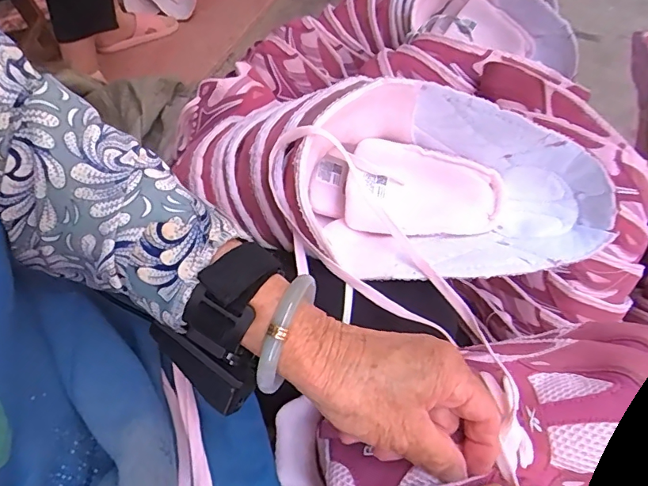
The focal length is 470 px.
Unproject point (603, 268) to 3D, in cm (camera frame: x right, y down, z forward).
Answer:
(31.3, 2.9, 52.5)

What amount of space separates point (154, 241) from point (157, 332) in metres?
0.075

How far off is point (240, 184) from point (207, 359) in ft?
0.586

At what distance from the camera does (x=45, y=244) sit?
0.256 m

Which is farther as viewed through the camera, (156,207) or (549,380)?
(549,380)

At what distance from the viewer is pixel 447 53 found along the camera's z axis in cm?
59.3

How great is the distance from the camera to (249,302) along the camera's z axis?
24.0cm

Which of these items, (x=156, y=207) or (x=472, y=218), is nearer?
(x=156, y=207)

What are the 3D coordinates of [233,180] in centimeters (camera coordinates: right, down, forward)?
(-7.9, -5.4, 40.8)

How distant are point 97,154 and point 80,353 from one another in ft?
0.441

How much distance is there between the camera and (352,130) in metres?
0.402

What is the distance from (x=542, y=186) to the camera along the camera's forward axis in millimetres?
391

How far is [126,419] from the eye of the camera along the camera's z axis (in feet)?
0.897

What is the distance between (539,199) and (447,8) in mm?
490

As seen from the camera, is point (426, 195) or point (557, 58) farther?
point (557, 58)

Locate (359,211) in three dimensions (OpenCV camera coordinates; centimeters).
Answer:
(2.9, -2.6, 39.2)

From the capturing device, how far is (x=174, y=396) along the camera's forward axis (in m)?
0.324

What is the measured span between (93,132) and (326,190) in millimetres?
228

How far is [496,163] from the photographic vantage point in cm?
39.2

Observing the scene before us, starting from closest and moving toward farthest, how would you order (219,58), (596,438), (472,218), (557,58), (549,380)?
1. (596,438)
2. (549,380)
3. (472,218)
4. (557,58)
5. (219,58)

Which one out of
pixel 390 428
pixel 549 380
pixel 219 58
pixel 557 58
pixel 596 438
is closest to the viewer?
pixel 390 428

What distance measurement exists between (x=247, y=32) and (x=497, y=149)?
1224 mm

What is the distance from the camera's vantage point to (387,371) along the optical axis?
0.238 metres
